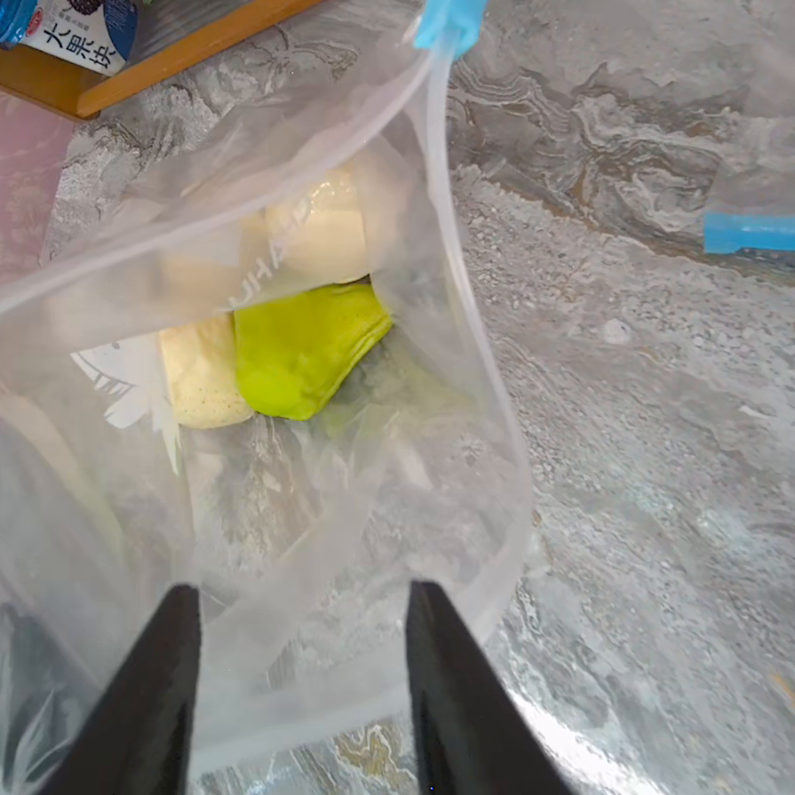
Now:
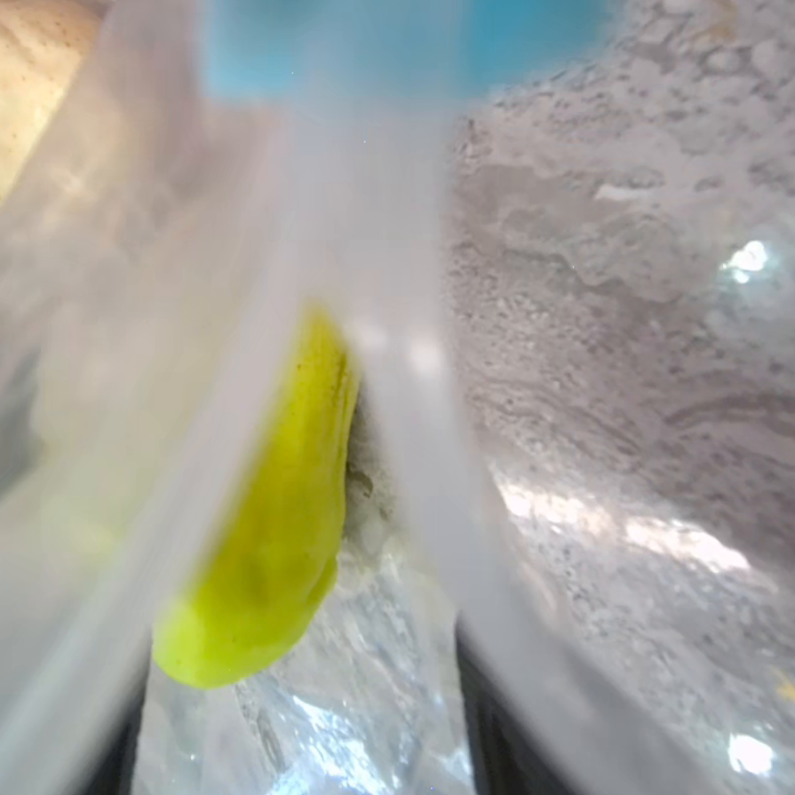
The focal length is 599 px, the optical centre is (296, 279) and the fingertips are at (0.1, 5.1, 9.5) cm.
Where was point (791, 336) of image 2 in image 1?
out of view
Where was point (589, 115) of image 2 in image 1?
[746, 371]
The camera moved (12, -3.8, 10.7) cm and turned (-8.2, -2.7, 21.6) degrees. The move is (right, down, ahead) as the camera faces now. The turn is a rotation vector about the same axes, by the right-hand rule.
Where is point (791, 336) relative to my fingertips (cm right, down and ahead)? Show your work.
In image 1: out of view, so can't triangulate
Depth ≈ 9.2 cm
Right of the camera = (x − centre x) × depth ÷ focal length = (791 − 296) × 9.2 ÷ 599 = 7.6 cm
Down from the camera = (y − centre y) × depth ÷ focal length = (336 − 279) × 9.2 ÷ 599 = 0.9 cm
Offset = (right, down, depth) − fingertips = (7.6, 0.9, 9.2) − (0.1, 5.1, 9.5) = (7.5, -4.2, -0.3) cm
Between the fingers? no
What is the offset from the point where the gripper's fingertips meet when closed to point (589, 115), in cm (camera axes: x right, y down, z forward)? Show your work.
In image 1: (746, 371)
Lens distortion: small
Corrected for the turn = (746, 371) rotated by (8.2, 2.7, -21.6) degrees = (782, 103)
Shift in x = 782 − 589 = 193 px
Pixels from centre = 782 − 296 = 486 px
Depth = (focal length × move right − pixels from centre × move ahead) ÷ shift = (599 × 12 − 486 × 10.7) ÷ 193 = (7188 − 5200.2) ÷ 193 = 1987.8 ÷ 193 = 10.3 cm
Right of the camera ≈ 5.0 cm
Down from the camera ≈ -2.6 cm
Offset = (right, down, depth) − fingertips = (5.0, -2.6, 10.3) − (0.1, 5.1, 9.5) = (4.9, -7.7, 0.8) cm
Between the fingers? no
